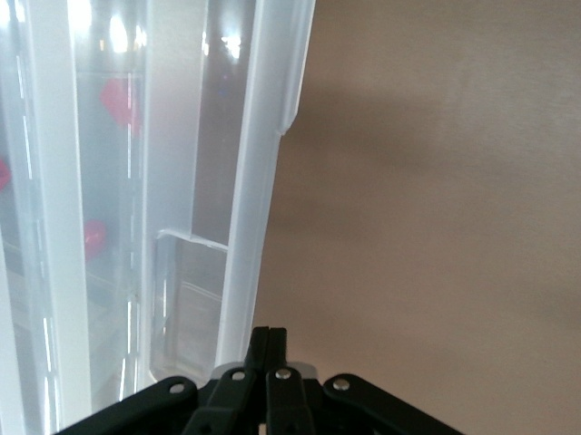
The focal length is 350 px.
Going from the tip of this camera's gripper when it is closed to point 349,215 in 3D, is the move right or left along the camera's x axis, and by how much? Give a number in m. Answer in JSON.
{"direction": "right", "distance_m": 0.060}

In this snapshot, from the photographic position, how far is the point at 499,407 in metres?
0.308

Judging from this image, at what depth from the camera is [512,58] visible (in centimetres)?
23.6

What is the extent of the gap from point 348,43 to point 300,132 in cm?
7.8

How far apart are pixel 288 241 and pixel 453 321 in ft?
0.528

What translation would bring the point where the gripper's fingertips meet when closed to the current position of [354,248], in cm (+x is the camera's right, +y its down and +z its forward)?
(6.6, -3.3, 14.9)

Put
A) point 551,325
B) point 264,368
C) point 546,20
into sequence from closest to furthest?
point 264,368 < point 546,20 < point 551,325

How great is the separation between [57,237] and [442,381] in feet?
1.112

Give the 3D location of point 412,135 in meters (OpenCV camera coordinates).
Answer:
(0.093, -0.065, 0.271)

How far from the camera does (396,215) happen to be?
29.2 cm

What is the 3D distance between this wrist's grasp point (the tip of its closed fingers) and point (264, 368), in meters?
0.039

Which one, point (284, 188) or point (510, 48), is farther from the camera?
point (284, 188)

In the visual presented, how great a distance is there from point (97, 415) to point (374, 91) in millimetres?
260

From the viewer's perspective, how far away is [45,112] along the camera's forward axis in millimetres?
221

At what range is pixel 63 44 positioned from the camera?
221 millimetres

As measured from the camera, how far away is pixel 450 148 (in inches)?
10.41

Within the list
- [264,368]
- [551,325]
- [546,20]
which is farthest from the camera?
[551,325]

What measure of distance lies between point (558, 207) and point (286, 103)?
0.712 feet

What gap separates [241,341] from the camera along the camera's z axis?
0.667 feet

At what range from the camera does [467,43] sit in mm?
242

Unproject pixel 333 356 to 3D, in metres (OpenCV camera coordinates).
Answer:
(0.041, 0.139, 0.352)

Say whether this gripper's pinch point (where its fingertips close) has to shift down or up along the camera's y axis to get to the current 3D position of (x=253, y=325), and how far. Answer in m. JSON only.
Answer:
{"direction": "down", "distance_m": 0.055}

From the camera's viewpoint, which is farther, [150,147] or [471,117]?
[150,147]

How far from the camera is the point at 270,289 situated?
0.354 metres

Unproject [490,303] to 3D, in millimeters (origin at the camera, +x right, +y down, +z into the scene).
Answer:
(162, 69, 286)

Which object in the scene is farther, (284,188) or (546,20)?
(284,188)
